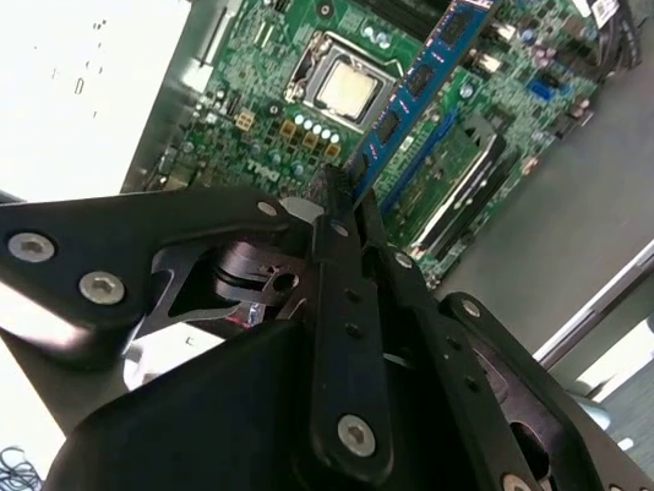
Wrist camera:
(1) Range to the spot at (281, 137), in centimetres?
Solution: 35.4
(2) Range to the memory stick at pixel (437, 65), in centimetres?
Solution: 14.4
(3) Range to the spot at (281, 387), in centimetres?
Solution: 7.7
